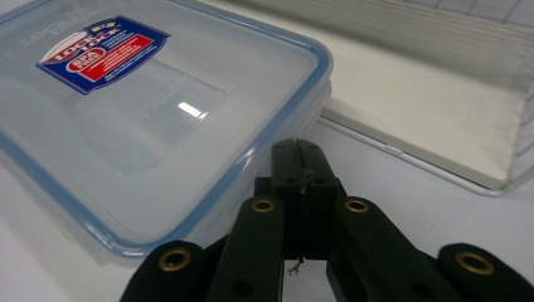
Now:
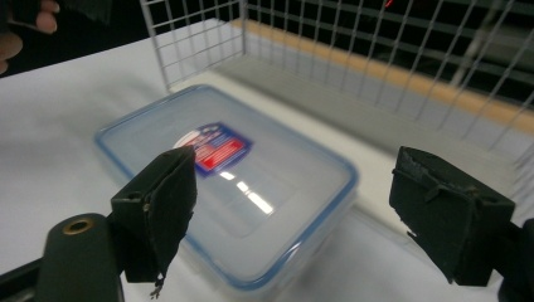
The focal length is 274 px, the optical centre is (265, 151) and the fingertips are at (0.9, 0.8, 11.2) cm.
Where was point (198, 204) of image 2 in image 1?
[75, 134]
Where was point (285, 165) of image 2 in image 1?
[217, 58]
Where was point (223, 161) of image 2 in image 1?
[119, 66]
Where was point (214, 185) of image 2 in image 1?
[104, 101]
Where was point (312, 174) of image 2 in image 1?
[260, 65]
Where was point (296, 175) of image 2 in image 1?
[235, 70]
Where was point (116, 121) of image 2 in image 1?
out of view
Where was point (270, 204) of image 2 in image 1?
[192, 115]
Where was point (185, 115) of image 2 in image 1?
[68, 14]
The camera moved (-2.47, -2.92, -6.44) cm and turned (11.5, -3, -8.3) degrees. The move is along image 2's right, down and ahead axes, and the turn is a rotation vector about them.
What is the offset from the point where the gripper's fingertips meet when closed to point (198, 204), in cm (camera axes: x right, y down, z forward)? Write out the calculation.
Same point in image 1: (75, 134)
Lens distortion: small
Without the rotation = (75, 134) rotated by (-11.5, 3, 8.3) degrees = (96, 163)
Parallax in x = 96 − 198 = -102 px
Pixels from centre = 96 − 265 = -169 px
Depth = (focal length × move right − pixels from centre × move ahead) ÷ parallax = (274 × (-2.47) − (-169) × (-6.44)) ÷ (-102) = (-676.78 − 1088.36) ÷ (-102) = -1765.14 ÷ (-102) = 17.3 cm
Right of the camera = (x − centre x) × depth ÷ focal length = (198 − 265) × 17.3 ÷ 274 = -4.2 cm
Down from the camera = (y − centre y) × depth ÷ focal length = (204 − 151) × 17.3 ÷ 274 = 3.3 cm
Offset = (right, down, depth) − fingertips = (-4.2, 3.3, 17.3) − (0.9, 0.8, 11.2) = (-5.1, 2.5, 6.1) cm
Between the fingers? no
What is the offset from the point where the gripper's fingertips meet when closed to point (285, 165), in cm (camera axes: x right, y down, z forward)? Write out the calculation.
Same point in image 1: (217, 58)
Lens distortion: small
Without the rotation = (217, 58) rotated by (-11.5, 3, 8.3) degrees = (243, 112)
Parallax in y = 112 − 165 = -53 px
Pixels from centre = 112 − 151 = -39 px
Depth = (focal length × move down − pixels from centre × move ahead) ÷ parallax = (274 × (-2.92) − (-39) × (-6.44)) ÷ (-53) = (-800.08 − 251.16) ÷ (-53) = -1051.24 ÷ (-53) = 19.8 cm
Right of the camera = (x − centre x) × depth ÷ focal length = (285 − 265) × 19.8 ÷ 274 = 1.4 cm
Down from the camera = (y − centre y) × depth ÷ focal length = (165 − 151) × 19.8 ÷ 274 = 1.0 cm
Offset = (right, down, depth) − fingertips = (1.4, 1.0, 19.8) − (0.9, 0.8, 11.2) = (0.5, 0.2, 8.6) cm
Between the fingers? no
